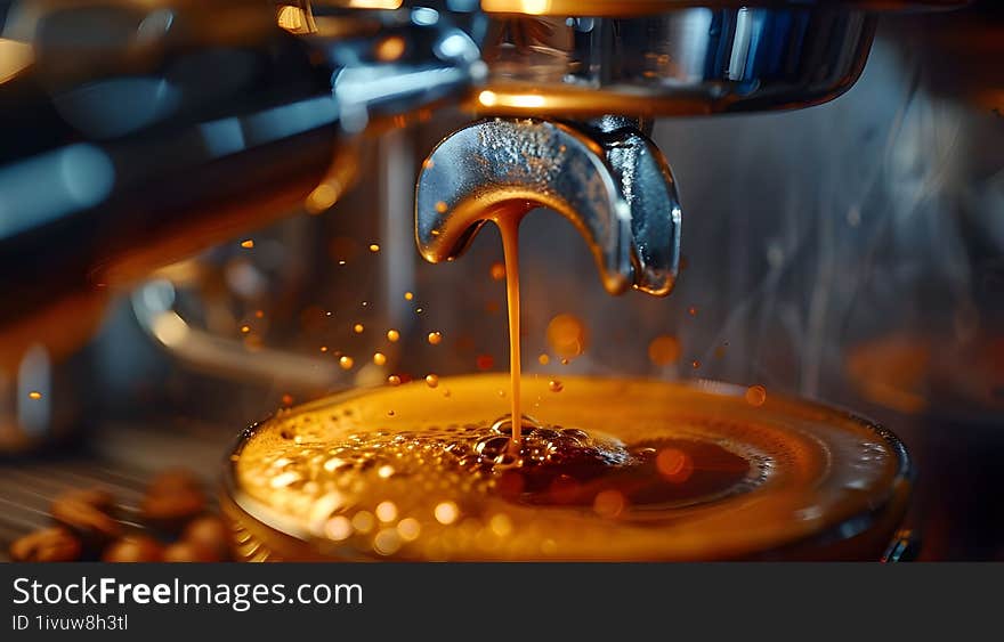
Okay, the spot at x=499, y=132 versus the coffee bean located at x=47, y=546: which one's closer to the camera? spot at x=499, y=132
How far away from the viewer does the golden brown liquid located at x=566, y=474 sit? Measure in centimetres. Digits only. 21.3
For this image, determine the depth of the spot at x=216, y=425. Measure in centimetres. Digits only. 29.1
The spot at x=851, y=233: less than 10 centimeters from camera? No
Compute the depth of the spot at x=479, y=339 in camera coordinates. Measure in centimetres. Digits only. 28.9
Could you tell me how far apart the coffee bean located at x=47, y=546 and the golden brown liquid located at x=566, y=474 really are? Measure in centimetres. Digits only. 7.4
